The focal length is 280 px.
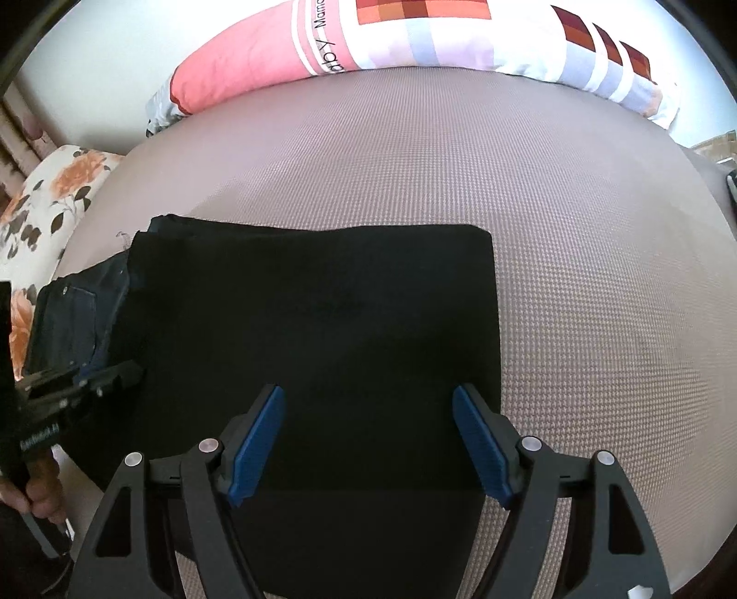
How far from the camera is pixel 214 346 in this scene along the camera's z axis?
0.15 metres

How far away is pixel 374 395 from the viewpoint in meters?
0.12

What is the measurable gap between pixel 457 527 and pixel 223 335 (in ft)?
0.52

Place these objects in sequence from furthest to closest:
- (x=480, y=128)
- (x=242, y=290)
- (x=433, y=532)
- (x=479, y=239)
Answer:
1. (x=480, y=128)
2. (x=242, y=290)
3. (x=479, y=239)
4. (x=433, y=532)

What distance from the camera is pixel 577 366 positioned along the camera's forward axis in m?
0.12

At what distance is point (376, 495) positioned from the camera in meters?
0.11

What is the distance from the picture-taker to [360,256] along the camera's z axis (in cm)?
14.6

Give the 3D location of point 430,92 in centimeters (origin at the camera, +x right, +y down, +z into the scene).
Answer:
(7.3, -25.1, 24.8)

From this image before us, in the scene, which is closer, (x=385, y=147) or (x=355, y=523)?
(x=355, y=523)

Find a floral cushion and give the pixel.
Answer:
(42, 203)

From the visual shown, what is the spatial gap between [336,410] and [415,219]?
0.401ft

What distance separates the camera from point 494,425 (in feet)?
0.27

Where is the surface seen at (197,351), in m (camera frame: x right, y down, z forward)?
(-0.104, 0.024, 0.151)

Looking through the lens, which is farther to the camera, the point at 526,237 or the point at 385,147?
the point at 385,147

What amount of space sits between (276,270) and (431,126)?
0.626 ft

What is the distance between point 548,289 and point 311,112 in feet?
0.99

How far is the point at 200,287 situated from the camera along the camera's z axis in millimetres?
166

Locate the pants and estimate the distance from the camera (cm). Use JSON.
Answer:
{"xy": [323, 322], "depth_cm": 14.0}

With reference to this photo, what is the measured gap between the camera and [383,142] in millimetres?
212
